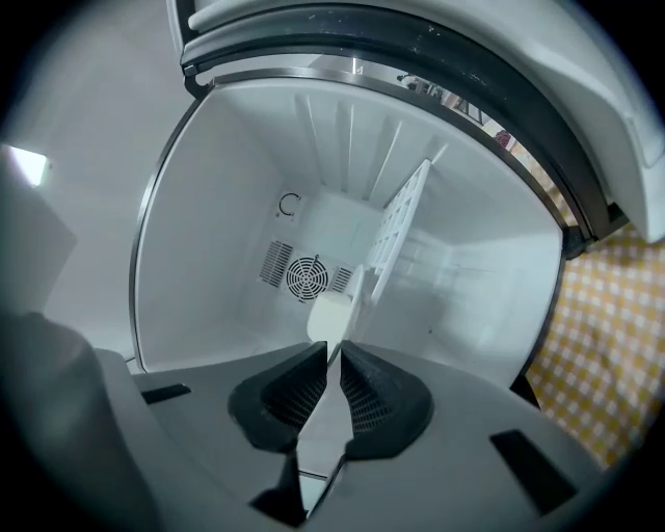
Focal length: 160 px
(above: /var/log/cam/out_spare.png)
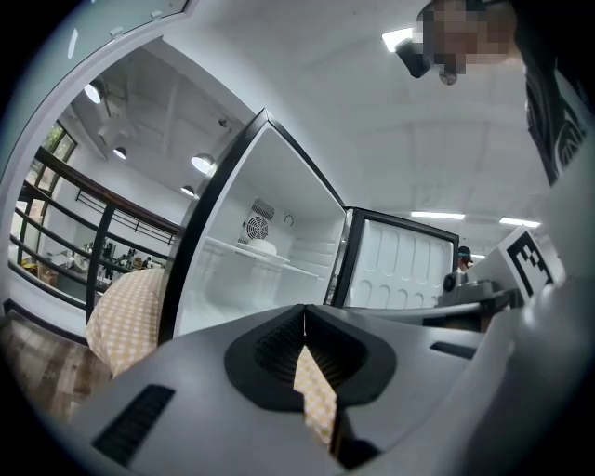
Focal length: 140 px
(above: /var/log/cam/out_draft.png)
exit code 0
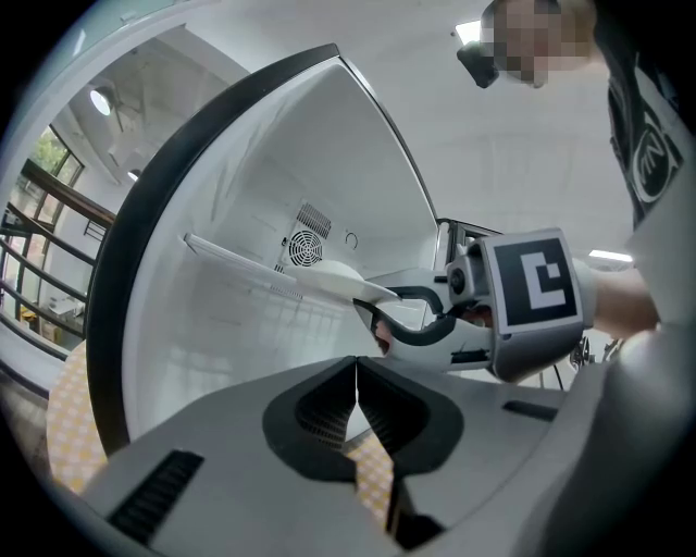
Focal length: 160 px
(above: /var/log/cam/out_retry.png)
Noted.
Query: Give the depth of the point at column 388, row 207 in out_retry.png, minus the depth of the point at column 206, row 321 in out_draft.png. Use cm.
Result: 9.9
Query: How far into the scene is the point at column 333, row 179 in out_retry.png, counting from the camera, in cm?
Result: 29.7
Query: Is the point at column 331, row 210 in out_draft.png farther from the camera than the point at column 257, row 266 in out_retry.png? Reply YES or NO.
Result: YES
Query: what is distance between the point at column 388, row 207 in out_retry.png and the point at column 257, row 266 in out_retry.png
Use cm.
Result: 30.3
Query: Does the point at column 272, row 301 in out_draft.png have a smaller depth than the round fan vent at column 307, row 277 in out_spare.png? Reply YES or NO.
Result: NO
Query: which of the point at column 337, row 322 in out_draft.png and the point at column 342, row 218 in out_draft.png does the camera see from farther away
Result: point at column 342, row 218 in out_draft.png
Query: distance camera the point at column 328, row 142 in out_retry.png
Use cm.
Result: 21.8
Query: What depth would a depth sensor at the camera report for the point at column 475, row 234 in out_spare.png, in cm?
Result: 18.6
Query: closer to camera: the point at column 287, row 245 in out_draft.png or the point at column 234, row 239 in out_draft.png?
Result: point at column 234, row 239 in out_draft.png
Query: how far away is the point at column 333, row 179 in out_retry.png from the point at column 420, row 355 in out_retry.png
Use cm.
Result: 32.8
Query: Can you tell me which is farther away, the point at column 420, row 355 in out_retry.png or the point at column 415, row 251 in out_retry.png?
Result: point at column 415, row 251 in out_retry.png
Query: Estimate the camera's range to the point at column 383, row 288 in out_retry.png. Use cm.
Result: 14.7
